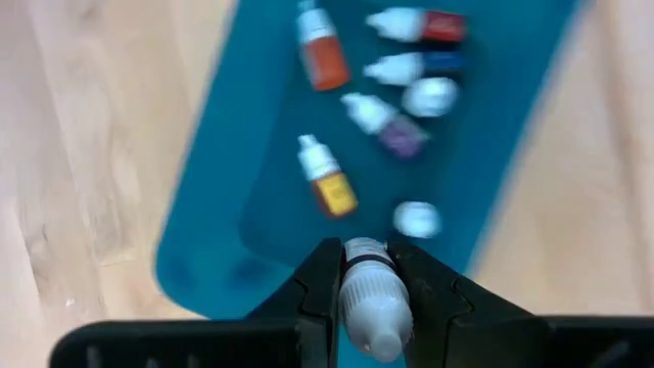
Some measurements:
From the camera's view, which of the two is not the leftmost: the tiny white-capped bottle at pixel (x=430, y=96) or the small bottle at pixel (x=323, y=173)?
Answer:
the tiny white-capped bottle
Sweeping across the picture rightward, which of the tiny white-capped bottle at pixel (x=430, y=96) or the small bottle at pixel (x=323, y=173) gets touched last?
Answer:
the tiny white-capped bottle
